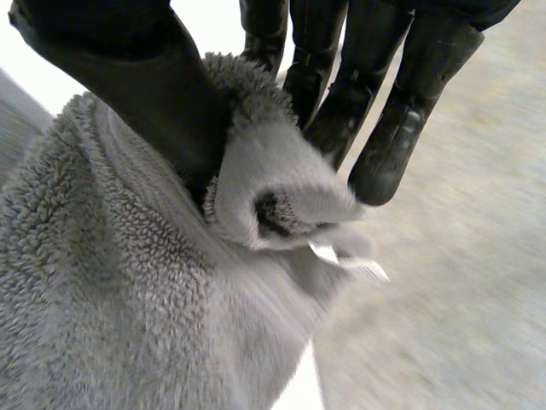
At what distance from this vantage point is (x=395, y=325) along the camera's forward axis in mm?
537

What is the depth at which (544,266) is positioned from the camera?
48.6 cm

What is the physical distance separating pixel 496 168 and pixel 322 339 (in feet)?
1.357

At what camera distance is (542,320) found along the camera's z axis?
1.521 feet

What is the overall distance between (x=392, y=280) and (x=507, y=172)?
26.2 cm

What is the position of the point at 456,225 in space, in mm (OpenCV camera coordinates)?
(311, 38, 555)

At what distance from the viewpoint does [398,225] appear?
59.5 cm

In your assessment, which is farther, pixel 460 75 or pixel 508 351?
pixel 460 75

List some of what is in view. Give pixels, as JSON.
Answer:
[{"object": "grey fluffy towel", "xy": [120, 299]}]

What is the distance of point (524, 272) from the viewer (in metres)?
0.493

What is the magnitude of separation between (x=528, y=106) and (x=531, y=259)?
0.272 metres

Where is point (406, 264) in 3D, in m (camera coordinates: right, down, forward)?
(0.231, 0.105, 0.566)

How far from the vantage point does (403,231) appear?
1.927 ft

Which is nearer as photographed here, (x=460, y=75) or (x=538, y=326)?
(x=538, y=326)

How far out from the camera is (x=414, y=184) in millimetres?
611

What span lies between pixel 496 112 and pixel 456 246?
26.1 centimetres

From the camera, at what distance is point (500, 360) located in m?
0.466
